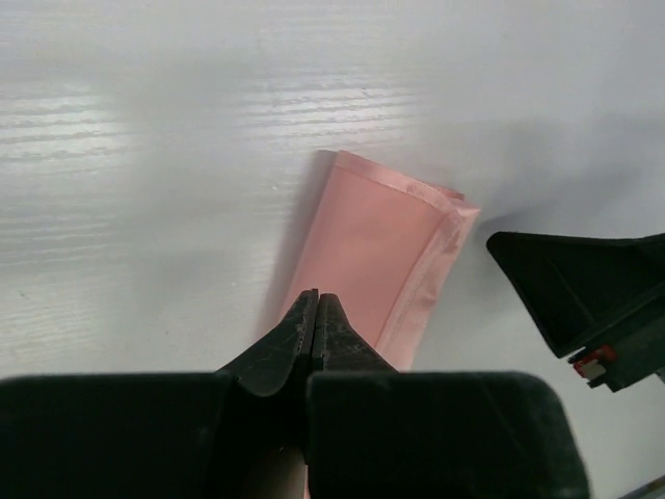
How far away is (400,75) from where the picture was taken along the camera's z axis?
0.705 feet

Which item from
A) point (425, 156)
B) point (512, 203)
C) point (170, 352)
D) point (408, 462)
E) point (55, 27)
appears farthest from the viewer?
point (512, 203)

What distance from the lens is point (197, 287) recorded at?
0.671 feet

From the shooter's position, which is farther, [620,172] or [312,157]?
[620,172]

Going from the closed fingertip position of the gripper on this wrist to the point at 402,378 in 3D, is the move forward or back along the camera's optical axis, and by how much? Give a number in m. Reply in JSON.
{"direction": "back", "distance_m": 0.116}

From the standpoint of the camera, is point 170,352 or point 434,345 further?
point 434,345

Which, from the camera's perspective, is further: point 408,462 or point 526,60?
point 526,60

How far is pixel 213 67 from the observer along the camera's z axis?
180 millimetres

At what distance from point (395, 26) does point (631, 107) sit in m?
0.20

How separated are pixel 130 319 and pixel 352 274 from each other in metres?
0.11

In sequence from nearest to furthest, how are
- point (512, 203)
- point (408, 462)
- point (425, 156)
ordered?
1. point (408, 462)
2. point (425, 156)
3. point (512, 203)

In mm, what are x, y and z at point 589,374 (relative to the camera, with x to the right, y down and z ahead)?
(117, 55, 185)

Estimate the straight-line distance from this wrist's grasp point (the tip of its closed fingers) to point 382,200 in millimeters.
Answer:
74

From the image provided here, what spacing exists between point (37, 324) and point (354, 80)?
189 mm

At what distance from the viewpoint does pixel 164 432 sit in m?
0.03

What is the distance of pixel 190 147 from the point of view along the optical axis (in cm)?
18.5

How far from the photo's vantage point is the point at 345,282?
0.22m

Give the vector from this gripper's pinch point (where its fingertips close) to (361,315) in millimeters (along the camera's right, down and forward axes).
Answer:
(20, 18, 80)

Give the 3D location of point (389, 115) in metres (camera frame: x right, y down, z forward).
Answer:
(0.029, -0.075, 0.219)

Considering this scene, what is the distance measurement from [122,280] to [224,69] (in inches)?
4.26

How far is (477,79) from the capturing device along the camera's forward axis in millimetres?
233

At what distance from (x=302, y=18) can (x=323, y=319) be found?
15.0 centimetres

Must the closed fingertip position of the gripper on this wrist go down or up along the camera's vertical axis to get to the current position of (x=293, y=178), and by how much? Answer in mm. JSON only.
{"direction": "up", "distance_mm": 56}

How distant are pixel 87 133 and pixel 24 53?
33 mm

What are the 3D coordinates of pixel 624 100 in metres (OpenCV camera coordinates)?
(0.204, -0.109, 0.283)

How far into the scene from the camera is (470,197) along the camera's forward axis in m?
0.25

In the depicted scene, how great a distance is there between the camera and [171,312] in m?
0.20
